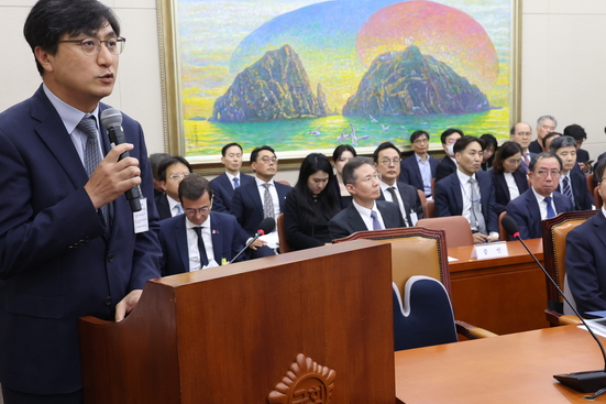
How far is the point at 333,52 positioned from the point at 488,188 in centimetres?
247

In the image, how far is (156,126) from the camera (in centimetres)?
654

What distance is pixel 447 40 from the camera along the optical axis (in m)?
7.53

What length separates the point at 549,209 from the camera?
446 cm

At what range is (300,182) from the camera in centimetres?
492

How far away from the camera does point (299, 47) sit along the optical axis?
22.9 feet

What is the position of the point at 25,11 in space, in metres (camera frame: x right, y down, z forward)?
(-2.44, -1.68, 6.16)

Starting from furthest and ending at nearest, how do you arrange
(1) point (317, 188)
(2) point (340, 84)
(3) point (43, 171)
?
(2) point (340, 84)
(1) point (317, 188)
(3) point (43, 171)

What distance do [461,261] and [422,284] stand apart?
1.18 metres

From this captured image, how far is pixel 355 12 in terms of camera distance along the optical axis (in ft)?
23.5

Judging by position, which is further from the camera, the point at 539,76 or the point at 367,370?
the point at 539,76

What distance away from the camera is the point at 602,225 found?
9.06 ft

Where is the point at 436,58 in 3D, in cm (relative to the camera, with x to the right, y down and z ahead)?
(147, -157, 753)

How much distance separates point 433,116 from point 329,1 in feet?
5.57

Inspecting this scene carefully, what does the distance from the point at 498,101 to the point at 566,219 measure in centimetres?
503

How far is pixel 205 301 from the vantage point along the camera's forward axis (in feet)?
3.47

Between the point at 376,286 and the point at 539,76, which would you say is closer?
the point at 376,286

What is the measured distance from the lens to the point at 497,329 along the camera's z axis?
3672 mm

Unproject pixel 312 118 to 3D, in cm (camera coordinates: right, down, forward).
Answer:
(10, -86, 709)

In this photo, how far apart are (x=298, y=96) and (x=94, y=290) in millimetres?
5803

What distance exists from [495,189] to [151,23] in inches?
137

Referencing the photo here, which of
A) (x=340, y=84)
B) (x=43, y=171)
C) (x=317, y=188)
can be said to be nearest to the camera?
(x=43, y=171)

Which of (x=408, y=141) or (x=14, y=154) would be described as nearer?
(x=14, y=154)
